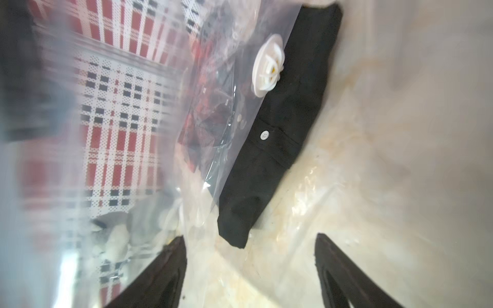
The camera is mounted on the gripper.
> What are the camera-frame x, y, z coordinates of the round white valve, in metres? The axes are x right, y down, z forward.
(0.019, -0.075, 0.163)
